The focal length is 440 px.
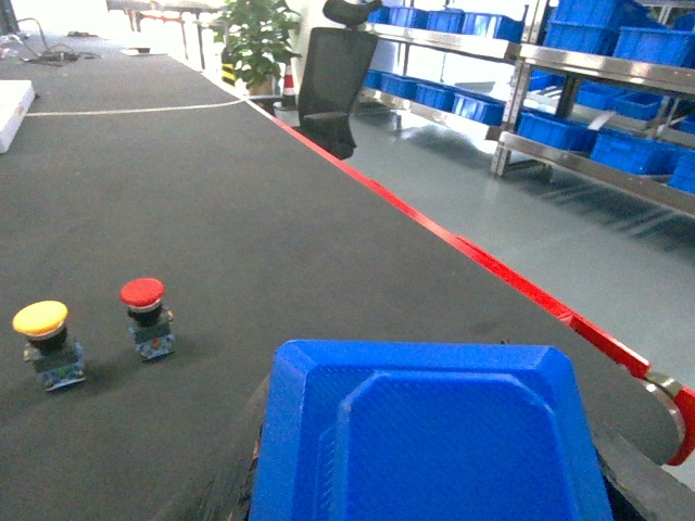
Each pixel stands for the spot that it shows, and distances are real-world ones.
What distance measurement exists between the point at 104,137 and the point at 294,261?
2.338 ft

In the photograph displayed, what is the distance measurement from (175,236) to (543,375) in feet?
2.215

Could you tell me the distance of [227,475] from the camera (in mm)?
64

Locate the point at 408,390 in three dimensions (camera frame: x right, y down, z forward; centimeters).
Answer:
(0.7, 1.7, 6.2)

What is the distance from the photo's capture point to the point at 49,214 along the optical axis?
696mm

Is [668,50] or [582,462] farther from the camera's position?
[668,50]

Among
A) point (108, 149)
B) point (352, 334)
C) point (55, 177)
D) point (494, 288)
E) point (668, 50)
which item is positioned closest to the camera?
point (352, 334)

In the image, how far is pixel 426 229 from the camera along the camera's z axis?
74.0 centimetres

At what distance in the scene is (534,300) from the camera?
0.588 meters

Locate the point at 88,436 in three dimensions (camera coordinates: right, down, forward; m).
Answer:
(-0.223, 0.138, 0.363)

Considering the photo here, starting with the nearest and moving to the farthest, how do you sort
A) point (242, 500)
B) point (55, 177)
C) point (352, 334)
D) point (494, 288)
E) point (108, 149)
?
point (242, 500), point (352, 334), point (494, 288), point (55, 177), point (108, 149)

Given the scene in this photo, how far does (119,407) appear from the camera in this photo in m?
0.390

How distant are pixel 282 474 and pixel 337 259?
0.577m

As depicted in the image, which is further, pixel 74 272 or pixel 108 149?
pixel 108 149

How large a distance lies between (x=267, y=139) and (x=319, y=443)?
1103mm

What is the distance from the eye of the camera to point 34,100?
124.8 cm

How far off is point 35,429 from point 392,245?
0.484 metres

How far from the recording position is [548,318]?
54.6cm

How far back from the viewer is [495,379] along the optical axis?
0.210 ft

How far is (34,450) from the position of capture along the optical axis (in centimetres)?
35.0

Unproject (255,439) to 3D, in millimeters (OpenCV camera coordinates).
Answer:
(-16, 26, 68)

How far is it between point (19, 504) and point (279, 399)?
371mm

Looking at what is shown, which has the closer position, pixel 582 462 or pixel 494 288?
pixel 582 462
